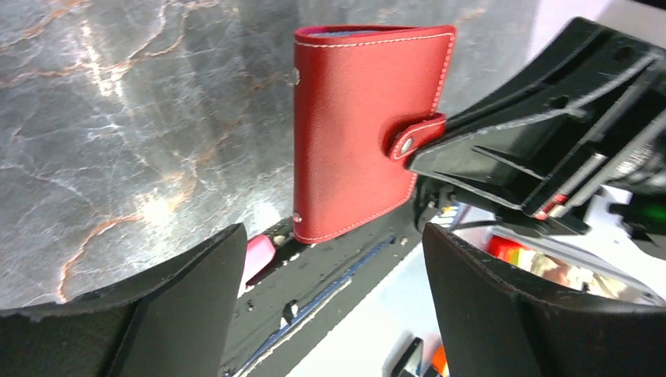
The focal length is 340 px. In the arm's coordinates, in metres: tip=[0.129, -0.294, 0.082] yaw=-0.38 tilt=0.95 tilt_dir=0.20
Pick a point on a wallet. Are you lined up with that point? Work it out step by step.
Wallet: pixel (371, 68)
Spot straight below the gripper: (234, 187)
Offset right in the picture ≈ 0.020 m
Offset up in the picture ≈ 0.066 m
Picture right, in the arm's axes = (cos(yaw), sin(yaw)) = (cos(-0.38), sin(-0.38)) = (0.929, -0.371)
Picture up, in the arm's axes = (-sin(yaw), cos(yaw)) = (0.371, 0.929)
Move = offset right × picture right + offset up × picture up = 0.020 × (0.929, -0.371) + 0.066 × (0.371, 0.929) = (0.043, 0.054) m
Goal = tip + move = (0.129, -0.294) + (0.043, 0.054) = (0.172, -0.240) m
Distance to move = √(0.043² + 0.054²) = 0.069 m
Lined up (within 0.02 m)? 0.069 ≥ 0.02, so no
